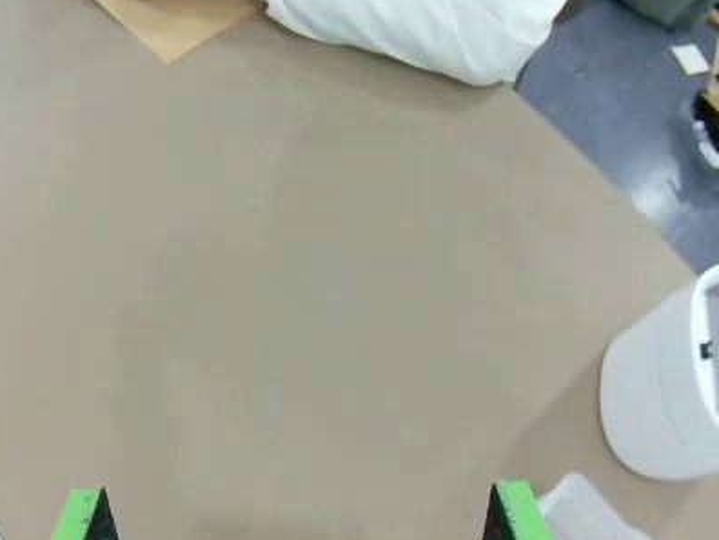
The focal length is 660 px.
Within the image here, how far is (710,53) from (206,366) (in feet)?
7.443

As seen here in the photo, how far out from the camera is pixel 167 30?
0.601 m

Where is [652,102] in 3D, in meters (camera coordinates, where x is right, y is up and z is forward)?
(0.923, 0.532, 1.895)

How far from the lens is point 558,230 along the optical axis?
57.2 centimetres

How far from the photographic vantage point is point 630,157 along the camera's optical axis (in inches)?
70.52

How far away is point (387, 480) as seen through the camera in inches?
18.20

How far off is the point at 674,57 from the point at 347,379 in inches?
80.22

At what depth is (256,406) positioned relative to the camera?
471 mm

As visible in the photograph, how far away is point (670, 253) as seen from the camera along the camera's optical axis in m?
0.584

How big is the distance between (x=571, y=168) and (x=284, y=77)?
0.282 m

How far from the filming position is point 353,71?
60.9 cm

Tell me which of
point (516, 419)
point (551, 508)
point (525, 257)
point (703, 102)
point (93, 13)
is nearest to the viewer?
point (551, 508)

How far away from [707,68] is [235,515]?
2.222 meters

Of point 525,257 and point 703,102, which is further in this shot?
point 703,102

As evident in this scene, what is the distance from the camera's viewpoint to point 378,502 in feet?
1.493

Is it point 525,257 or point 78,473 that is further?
point 525,257

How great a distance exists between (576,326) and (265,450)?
275 mm

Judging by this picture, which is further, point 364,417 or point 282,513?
point 364,417

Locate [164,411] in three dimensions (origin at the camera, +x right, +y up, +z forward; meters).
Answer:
(-0.142, -0.102, 0.458)

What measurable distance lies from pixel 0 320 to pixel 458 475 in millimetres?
374

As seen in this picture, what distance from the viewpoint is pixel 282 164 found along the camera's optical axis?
556mm

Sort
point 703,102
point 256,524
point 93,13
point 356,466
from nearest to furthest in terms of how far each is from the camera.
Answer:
1. point 256,524
2. point 356,466
3. point 93,13
4. point 703,102

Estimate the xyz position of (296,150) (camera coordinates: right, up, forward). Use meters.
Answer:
(-0.053, 0.104, 0.564)
